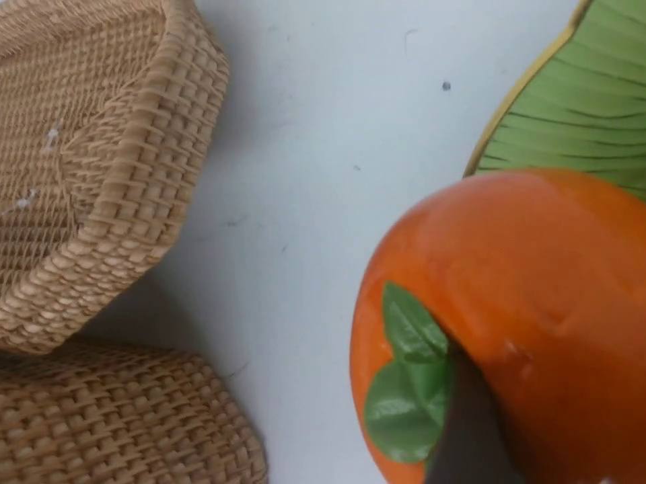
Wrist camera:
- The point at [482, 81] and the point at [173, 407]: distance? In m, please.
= 0.187
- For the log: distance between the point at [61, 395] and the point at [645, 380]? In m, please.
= 0.232
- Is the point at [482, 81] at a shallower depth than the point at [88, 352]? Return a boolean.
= true
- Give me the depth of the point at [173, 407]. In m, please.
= 0.273
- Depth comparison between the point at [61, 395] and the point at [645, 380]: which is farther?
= point at [61, 395]
